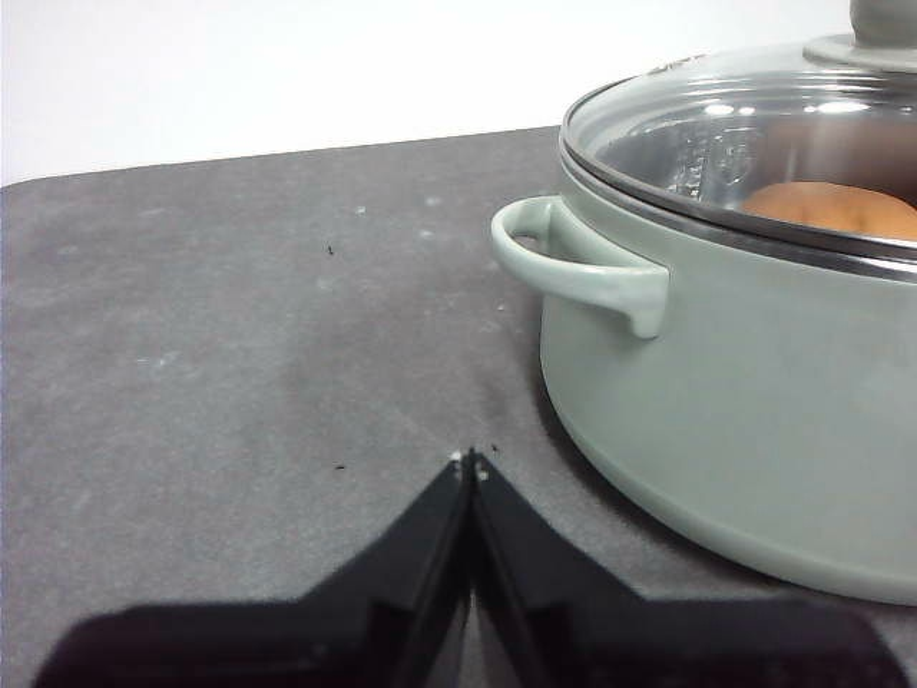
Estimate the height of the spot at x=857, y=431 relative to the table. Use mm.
~86 mm
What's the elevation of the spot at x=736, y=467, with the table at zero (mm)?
~58 mm
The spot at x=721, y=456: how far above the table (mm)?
~60 mm
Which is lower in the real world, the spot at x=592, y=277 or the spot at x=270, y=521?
the spot at x=270, y=521
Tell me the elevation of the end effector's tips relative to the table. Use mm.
~122 mm
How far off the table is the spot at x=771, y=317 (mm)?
~115 mm
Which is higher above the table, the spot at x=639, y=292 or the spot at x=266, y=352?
the spot at x=639, y=292
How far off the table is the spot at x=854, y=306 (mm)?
~123 mm
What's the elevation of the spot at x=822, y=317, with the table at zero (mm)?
~119 mm
